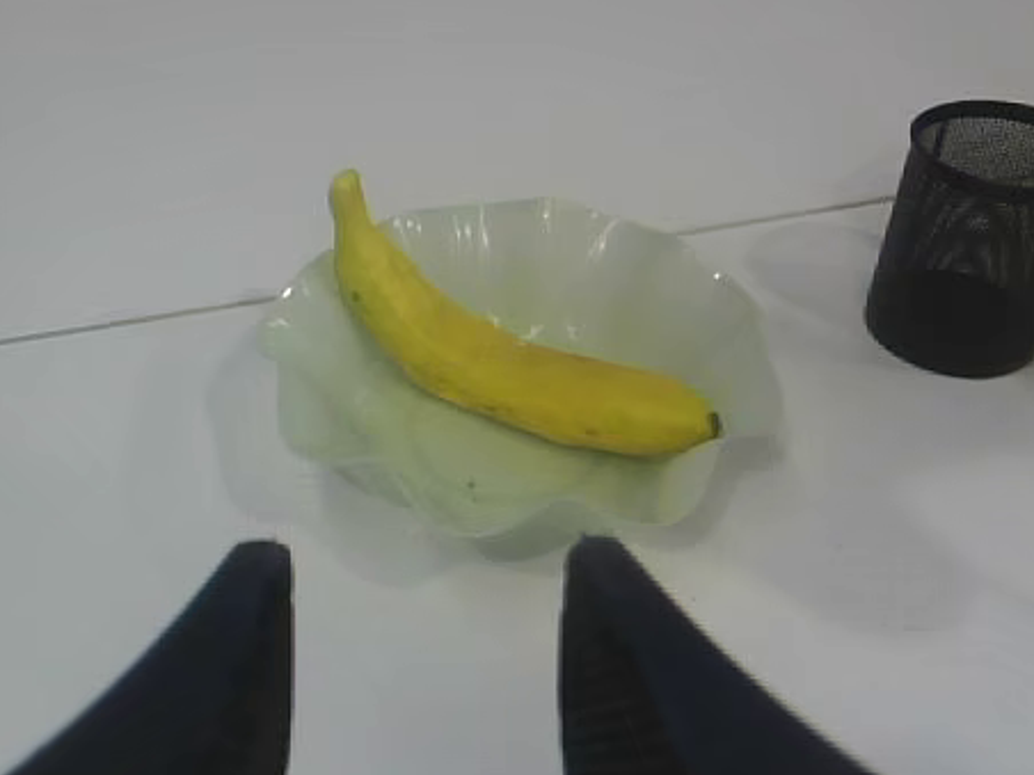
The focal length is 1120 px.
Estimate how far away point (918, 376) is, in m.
0.54
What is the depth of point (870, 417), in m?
0.51
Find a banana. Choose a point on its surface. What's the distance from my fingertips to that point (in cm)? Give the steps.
Where the fingertips would meet: at (426, 619), depth ≈ 12.0 cm
Banana: at (563, 396), depth ≈ 48.2 cm
Forward = object depth - fingertip depth = 48.2 - 12.0 = 36.2 cm
Right of the fingertips ≈ 6.6 cm
Down from the fingertips ≈ 0.0 cm
Total distance = √(forward² + right² + down²) = √(36.2² + 6.6² + 0.0²) = 36.8 cm
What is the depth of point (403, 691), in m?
0.41
